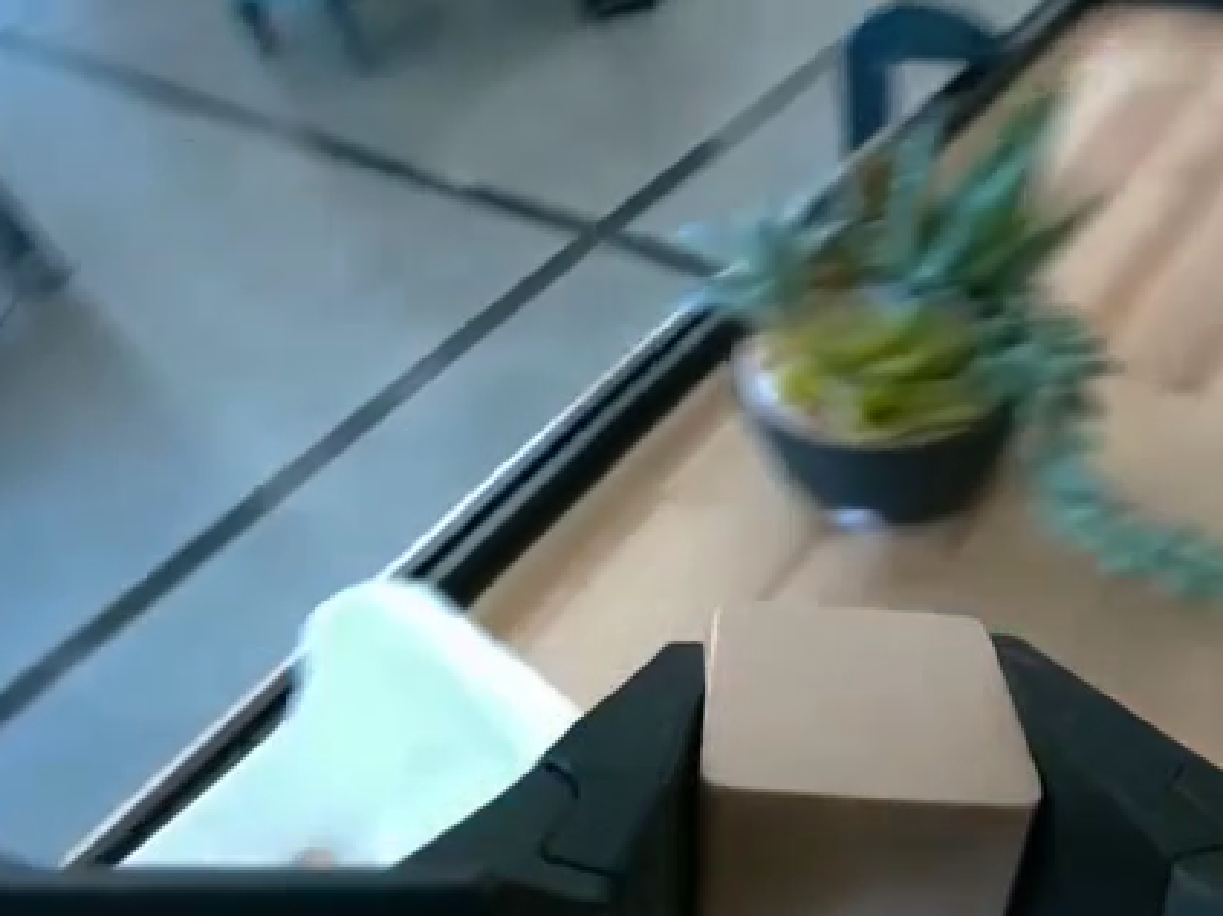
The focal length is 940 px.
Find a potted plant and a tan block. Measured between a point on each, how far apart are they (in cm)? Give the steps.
Potted plant: pixel (909, 365), depth ≈ 28.3 cm
Tan block: pixel (868, 767), depth ≈ 8.3 cm
Offset across the image ≈ 7.9 cm
Depth offset = 28.3 - 8.3 = 20.0 cm
Straight-line distance = √(offset across the image² + depth offset²) = √(7.9² + 20.0²) = 21.5 cm
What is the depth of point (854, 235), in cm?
30.6
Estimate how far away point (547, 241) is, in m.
2.302
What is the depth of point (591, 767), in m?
0.073
